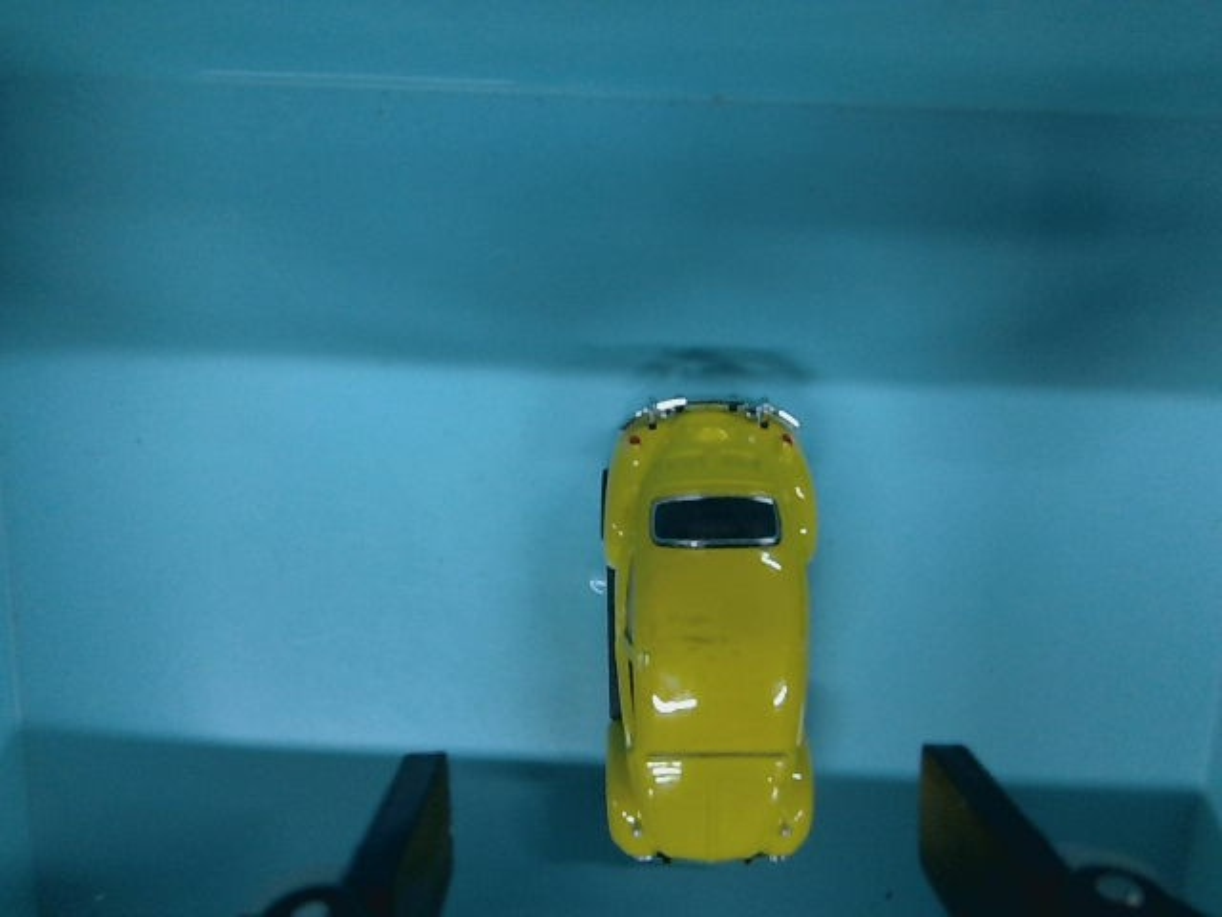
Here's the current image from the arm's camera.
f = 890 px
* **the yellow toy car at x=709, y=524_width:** 4.3 centimeters
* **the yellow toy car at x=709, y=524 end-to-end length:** 10.1 centimeters
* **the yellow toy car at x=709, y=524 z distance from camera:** 18.4 centimeters
